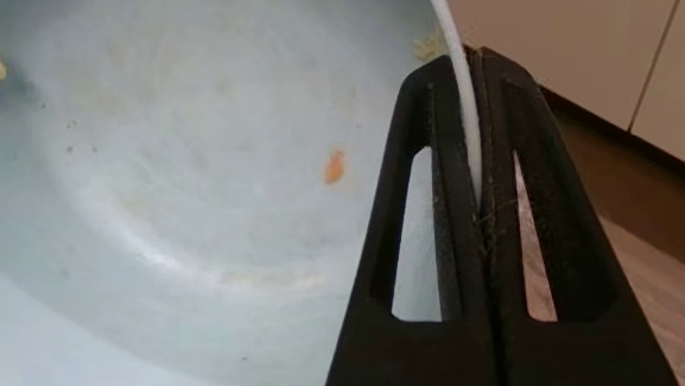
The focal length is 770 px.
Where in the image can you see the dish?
(115, 94)

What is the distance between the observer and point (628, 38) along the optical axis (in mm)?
774

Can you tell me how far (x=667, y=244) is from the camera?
90.9 cm

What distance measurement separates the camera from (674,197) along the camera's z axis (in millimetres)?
949

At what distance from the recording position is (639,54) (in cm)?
77.9

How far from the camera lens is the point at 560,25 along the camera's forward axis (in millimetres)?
834

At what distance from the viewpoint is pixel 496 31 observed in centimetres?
91.5

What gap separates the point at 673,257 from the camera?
0.90 meters

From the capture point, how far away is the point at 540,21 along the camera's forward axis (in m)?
0.85
